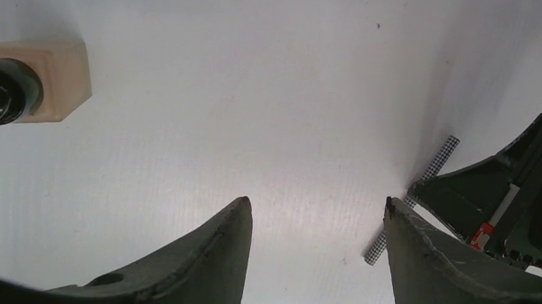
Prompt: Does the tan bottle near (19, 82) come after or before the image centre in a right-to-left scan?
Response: After

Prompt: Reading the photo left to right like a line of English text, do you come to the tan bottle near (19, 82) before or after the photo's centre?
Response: Before

